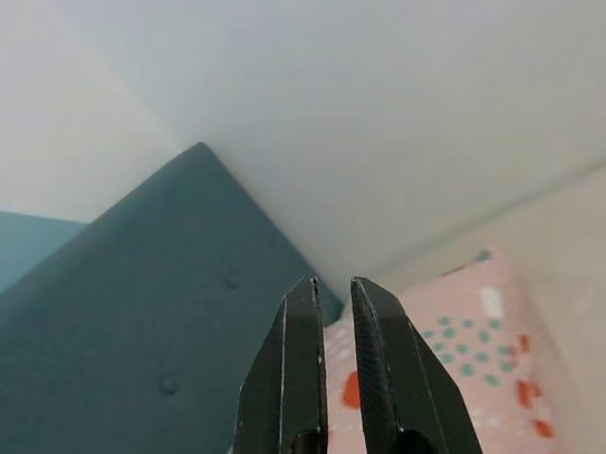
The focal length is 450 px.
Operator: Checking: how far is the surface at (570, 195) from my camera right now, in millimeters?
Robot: 793mm.
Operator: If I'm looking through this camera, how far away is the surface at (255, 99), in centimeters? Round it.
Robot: 86cm.
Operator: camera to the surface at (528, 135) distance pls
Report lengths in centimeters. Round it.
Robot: 80cm.
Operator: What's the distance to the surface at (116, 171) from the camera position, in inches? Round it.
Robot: 32in.
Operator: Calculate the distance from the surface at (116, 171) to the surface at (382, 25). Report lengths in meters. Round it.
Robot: 0.53m.
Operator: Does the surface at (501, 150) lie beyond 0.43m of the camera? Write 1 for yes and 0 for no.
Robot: 1
